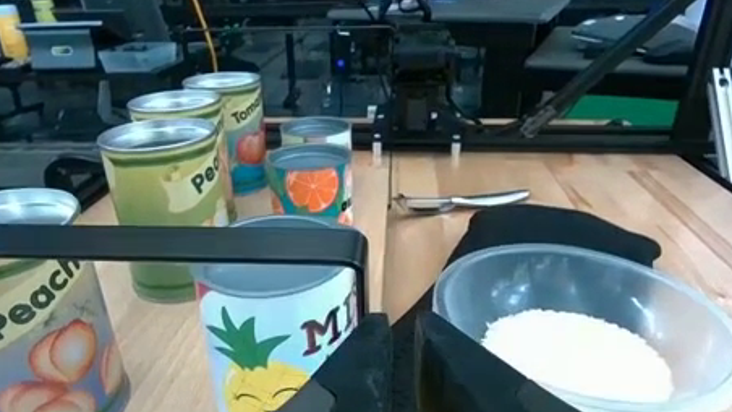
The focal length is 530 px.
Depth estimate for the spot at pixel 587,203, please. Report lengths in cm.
About 57.3 cm
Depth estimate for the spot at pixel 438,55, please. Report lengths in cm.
About 68.7 cm
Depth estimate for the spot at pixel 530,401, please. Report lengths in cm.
About 6.7 cm
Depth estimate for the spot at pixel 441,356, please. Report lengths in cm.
About 8.3 cm
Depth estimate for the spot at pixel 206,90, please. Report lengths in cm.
About 43.5 cm
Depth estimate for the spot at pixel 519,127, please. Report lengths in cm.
About 75.2 cm
